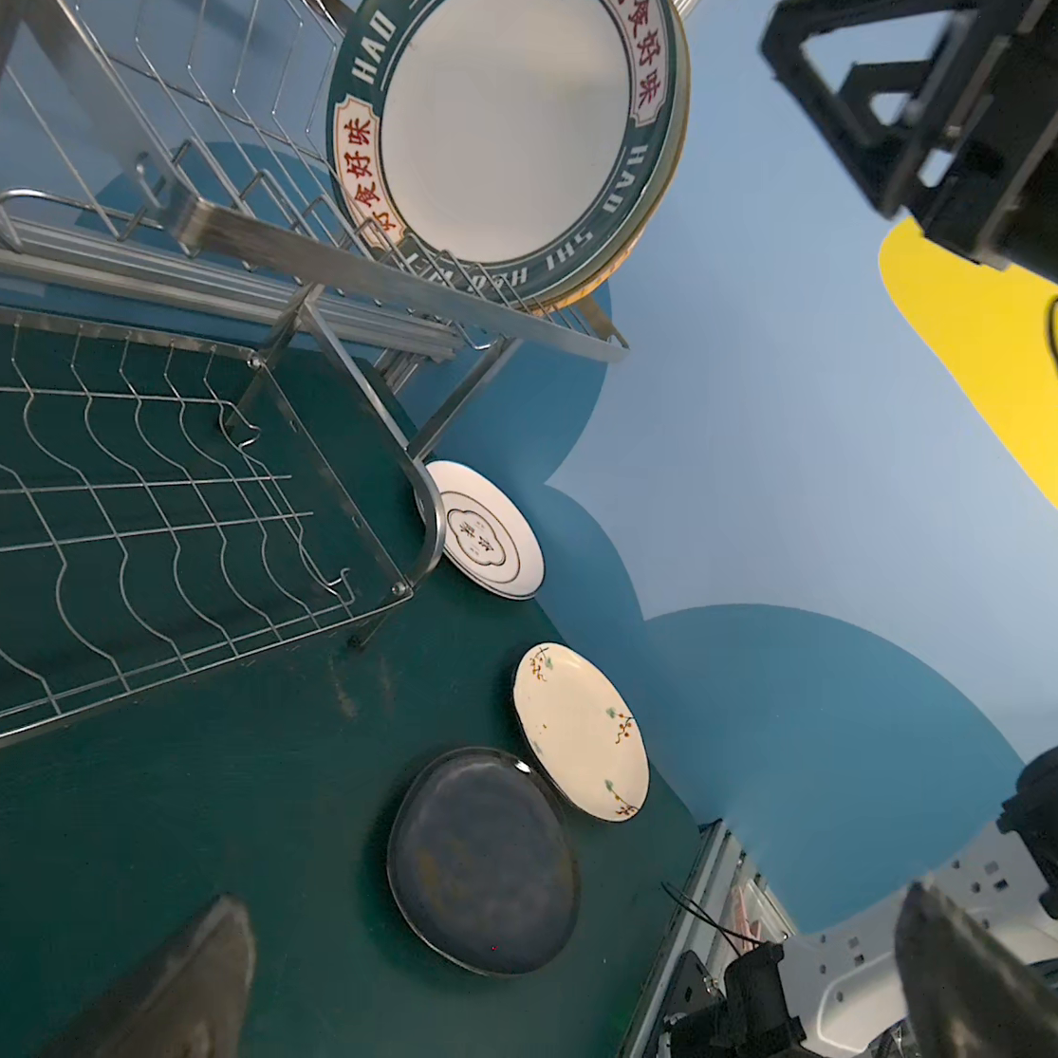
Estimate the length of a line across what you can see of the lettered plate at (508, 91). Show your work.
Physical size: about 19.7 cm
Opposite edges: (329, 114), (686, 114)
Size in the image = 686 - 329 = 357 px
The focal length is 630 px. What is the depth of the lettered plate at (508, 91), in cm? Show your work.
Depth = focal length * physical size / size in the image = 630 * 19.7 / 357 = 34.8 cm
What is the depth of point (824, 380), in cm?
70.1
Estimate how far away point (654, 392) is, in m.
0.778
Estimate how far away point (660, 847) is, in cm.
69.4
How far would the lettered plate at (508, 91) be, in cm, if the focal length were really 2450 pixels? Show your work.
Depth = focal length * physical size / size in the image = 2450 * 19.7 / 357 = 135.2 cm
